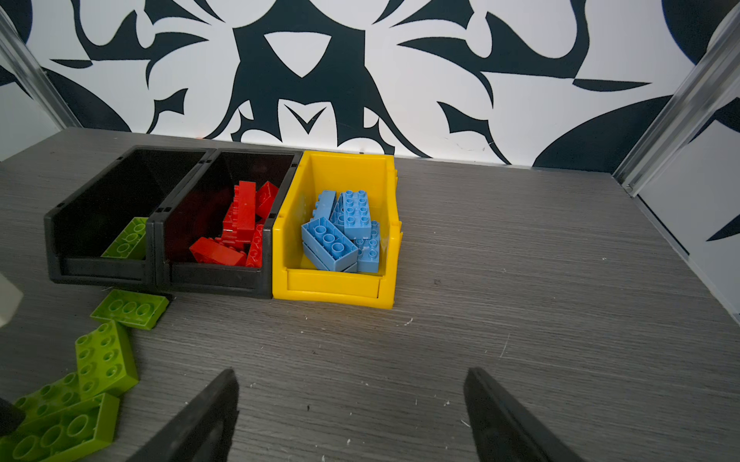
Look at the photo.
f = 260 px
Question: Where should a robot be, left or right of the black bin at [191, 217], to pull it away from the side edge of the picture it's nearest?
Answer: right

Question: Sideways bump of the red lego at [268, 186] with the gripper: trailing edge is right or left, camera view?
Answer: right

